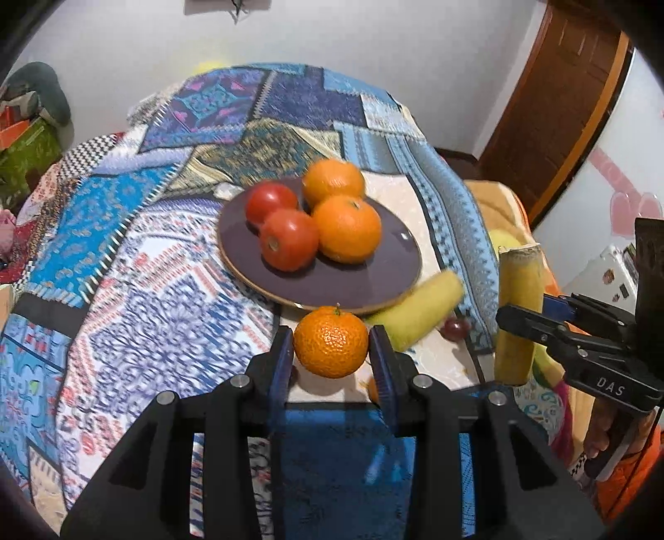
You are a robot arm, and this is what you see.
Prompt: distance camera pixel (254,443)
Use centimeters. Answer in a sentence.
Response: From the viewpoint of this photo, pixel (254,443) is 11.3 centimeters away.

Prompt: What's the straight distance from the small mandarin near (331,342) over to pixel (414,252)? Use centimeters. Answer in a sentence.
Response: The 3D distance between the small mandarin near (331,342) and pixel (414,252) comes to 16.4 centimeters.

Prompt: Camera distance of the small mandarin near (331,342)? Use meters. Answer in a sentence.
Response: In this image, the depth of the small mandarin near (331,342) is roughly 0.108 meters.

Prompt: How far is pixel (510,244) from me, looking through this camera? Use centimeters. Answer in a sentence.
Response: Along the camera's viewing axis, pixel (510,244) is 29.0 centimeters out.

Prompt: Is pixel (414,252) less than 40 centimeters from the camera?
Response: yes

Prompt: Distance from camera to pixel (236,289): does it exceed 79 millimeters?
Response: yes

